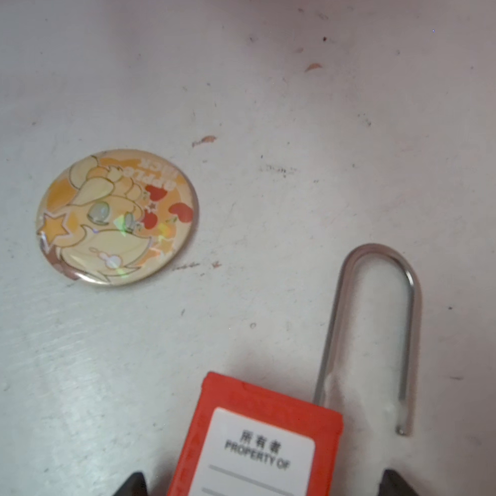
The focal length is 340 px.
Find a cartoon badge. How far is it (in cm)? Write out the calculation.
Location: (117, 216)
Endpoints: (36, 235), (194, 200)
Span in the image = √((194 − 36)² + (235 − 200)²) = 162 px
True span ≈ 5.9 cm
Depth = focal length × true span / span in the image = 340 × 5.9 / 162 = 12.4 cm
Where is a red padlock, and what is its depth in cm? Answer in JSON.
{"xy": [248, 493], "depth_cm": 8.0}
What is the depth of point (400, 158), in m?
0.140
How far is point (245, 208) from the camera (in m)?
0.133
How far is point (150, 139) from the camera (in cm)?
14.6
